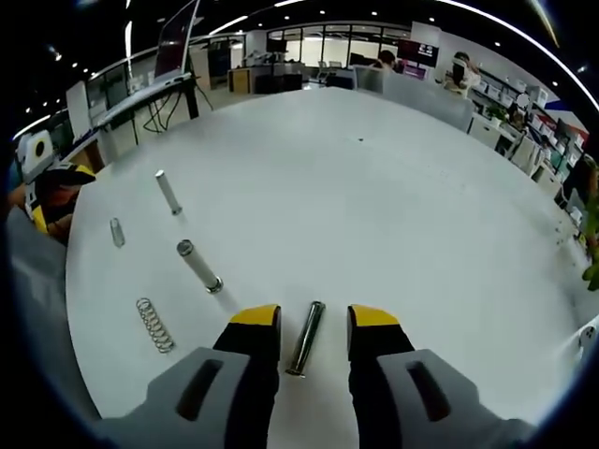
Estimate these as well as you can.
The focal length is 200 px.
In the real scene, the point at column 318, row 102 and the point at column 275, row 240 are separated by 57.8 centimeters, point to point.
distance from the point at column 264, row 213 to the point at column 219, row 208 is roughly 5.7 centimeters
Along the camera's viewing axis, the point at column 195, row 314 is 12.9 centimeters out.
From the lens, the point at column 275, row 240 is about 18.6 centimeters away.
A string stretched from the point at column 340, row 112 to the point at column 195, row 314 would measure 56.3 centimeters.
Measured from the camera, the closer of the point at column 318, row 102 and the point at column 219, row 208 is the point at column 219, row 208.
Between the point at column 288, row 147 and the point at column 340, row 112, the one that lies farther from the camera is the point at column 340, row 112.
